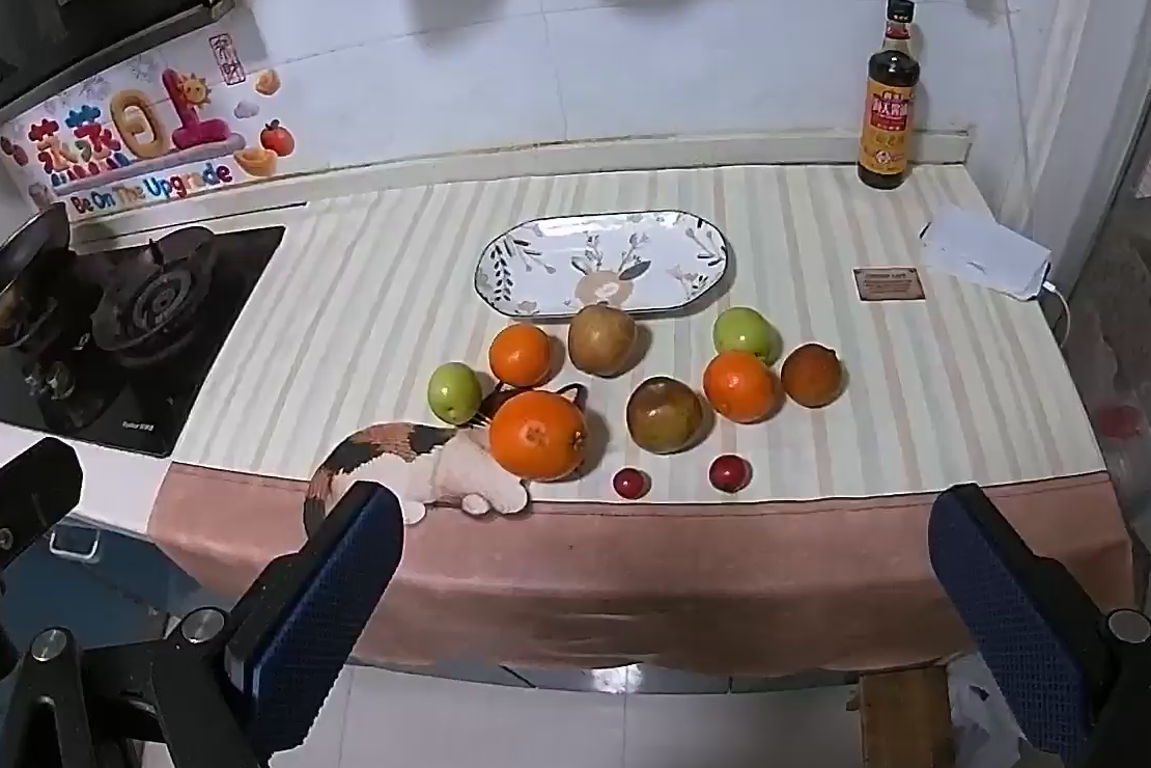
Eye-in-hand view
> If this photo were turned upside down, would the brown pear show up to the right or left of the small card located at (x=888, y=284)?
right
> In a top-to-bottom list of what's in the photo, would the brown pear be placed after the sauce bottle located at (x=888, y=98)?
yes
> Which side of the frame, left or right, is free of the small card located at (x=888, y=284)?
left
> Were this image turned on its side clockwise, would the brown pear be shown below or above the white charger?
above
